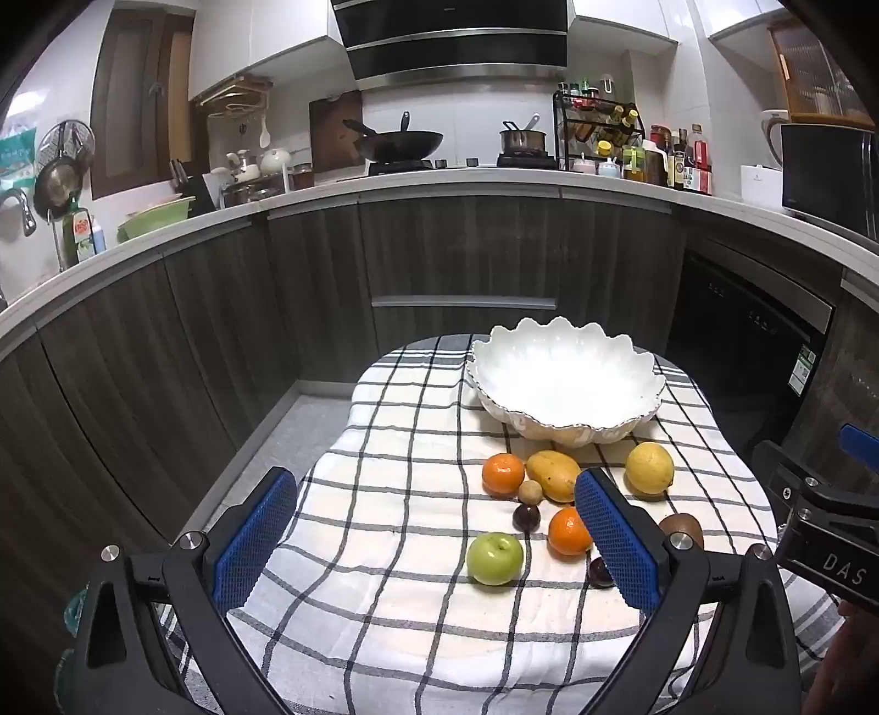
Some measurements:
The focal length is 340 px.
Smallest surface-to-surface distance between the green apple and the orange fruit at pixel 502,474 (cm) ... 7.4
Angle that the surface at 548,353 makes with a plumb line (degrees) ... 46
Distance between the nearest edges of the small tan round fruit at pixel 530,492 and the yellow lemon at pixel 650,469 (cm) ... 10.1
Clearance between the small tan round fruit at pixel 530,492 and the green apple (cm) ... 6.7
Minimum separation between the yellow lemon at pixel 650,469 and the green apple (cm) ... 15.8
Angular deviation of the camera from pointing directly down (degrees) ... 62
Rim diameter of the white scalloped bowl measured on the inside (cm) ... 26.7
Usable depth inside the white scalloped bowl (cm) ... 6.1
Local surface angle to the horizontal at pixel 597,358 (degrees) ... 47
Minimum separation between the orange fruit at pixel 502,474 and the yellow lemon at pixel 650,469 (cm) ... 11.9
